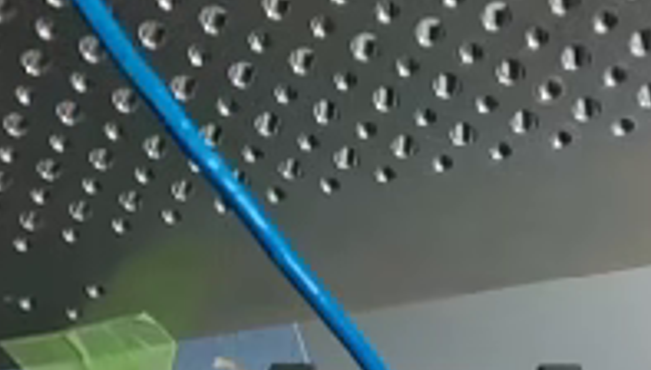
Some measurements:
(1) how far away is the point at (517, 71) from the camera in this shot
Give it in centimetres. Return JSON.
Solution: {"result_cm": 30.7}
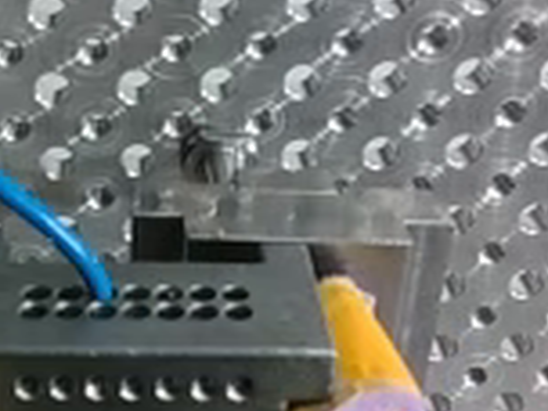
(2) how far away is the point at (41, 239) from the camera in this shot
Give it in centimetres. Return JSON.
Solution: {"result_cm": 27.5}
